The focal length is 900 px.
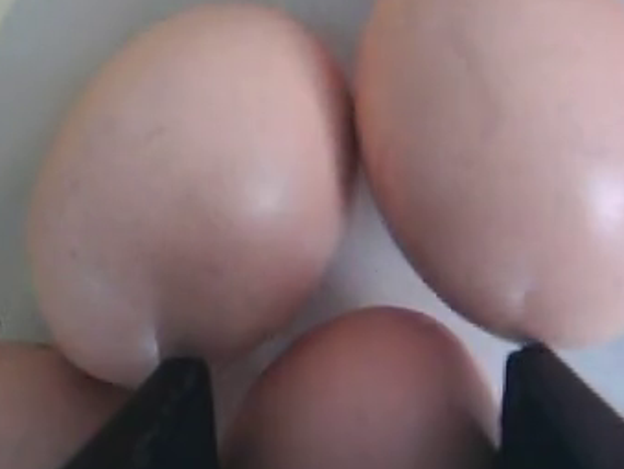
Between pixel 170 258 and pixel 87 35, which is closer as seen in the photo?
pixel 170 258

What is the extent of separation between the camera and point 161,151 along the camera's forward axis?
11.0 cm

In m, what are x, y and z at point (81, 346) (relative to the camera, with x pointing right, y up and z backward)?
(-0.029, -0.014, -0.116)

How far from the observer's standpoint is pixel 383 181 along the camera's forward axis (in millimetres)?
114

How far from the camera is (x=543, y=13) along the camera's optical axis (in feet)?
0.345

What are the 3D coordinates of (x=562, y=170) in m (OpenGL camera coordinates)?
(0.029, 0.007, -0.102)

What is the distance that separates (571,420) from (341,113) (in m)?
0.047

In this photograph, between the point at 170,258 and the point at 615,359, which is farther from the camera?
the point at 615,359

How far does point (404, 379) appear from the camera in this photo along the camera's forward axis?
0.113 metres

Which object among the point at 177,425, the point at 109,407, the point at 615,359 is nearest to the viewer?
the point at 177,425

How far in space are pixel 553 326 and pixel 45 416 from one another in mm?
68

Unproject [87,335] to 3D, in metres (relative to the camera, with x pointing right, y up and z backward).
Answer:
(-0.028, -0.012, -0.115)

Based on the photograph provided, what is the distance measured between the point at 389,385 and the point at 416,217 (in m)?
0.021

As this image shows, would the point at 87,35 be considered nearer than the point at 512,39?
No

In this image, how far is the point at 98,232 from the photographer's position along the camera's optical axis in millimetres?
112

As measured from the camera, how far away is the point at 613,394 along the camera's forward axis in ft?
0.505

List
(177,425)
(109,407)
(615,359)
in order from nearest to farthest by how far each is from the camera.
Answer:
(177,425)
(109,407)
(615,359)

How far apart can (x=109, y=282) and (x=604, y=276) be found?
5.9 cm

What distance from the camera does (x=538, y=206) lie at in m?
0.103

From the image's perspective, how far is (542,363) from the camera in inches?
4.35

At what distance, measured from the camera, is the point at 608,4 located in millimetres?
109

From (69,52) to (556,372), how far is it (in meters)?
0.102
